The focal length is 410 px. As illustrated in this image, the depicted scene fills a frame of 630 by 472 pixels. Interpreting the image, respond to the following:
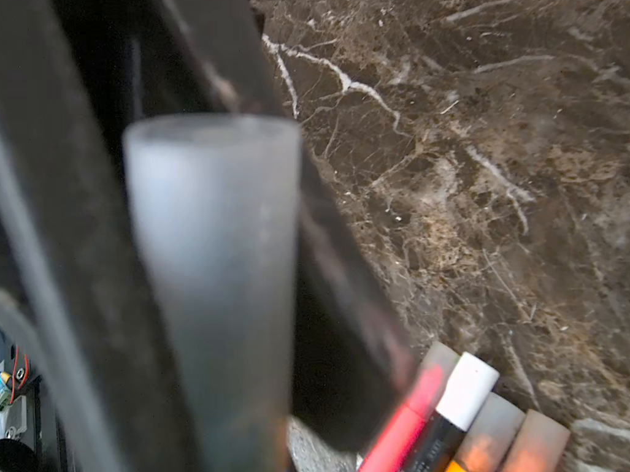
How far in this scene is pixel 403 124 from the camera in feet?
1.008

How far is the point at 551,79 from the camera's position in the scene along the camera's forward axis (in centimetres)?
28.0

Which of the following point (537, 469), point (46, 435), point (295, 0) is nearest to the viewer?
point (537, 469)

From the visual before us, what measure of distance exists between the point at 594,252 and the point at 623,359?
4.7 centimetres

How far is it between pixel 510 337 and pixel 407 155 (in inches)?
4.69

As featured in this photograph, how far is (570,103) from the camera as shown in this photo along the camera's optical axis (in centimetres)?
27.1

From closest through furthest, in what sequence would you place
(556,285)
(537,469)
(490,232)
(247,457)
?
(247,457) → (537,469) → (556,285) → (490,232)

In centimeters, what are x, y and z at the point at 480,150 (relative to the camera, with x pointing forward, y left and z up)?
(28.0, -9.6, 5.0)

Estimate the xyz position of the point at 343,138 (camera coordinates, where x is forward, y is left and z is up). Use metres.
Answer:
(0.321, -0.018, 0.069)

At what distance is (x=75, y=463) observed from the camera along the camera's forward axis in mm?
307

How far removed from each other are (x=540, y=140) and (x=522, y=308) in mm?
93

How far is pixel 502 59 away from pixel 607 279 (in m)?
0.141

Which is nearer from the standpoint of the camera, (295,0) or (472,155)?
(472,155)

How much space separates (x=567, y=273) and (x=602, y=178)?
51mm

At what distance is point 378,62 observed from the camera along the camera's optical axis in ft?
1.099

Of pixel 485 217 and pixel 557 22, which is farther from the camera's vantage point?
pixel 557 22

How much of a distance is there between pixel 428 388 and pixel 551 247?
0.308 feet

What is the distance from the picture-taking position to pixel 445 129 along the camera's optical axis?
0.294 metres

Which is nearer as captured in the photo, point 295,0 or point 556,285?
point 556,285

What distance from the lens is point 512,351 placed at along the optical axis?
0.238 meters

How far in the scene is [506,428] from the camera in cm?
21.9

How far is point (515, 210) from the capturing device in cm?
26.0

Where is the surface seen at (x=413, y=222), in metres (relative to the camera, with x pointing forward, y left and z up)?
(0.279, -0.057, 0.009)
